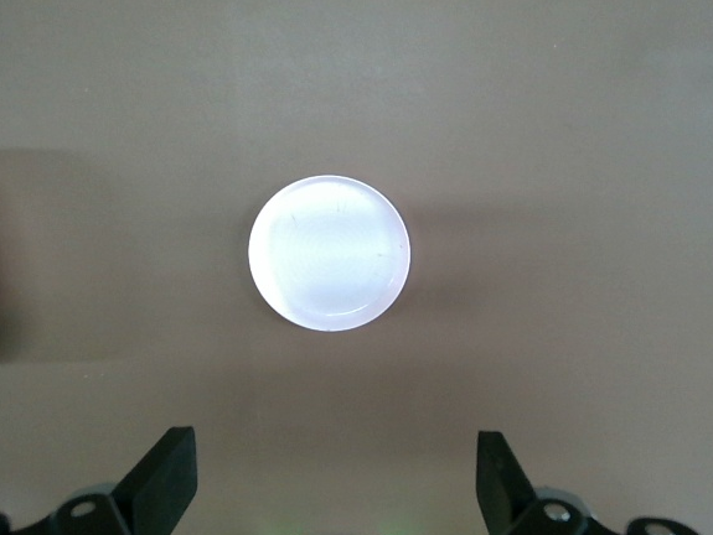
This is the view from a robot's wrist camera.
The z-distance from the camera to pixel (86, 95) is 526 mm.
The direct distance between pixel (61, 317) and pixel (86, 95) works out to 266 mm.
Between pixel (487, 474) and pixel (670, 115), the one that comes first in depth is pixel (487, 474).
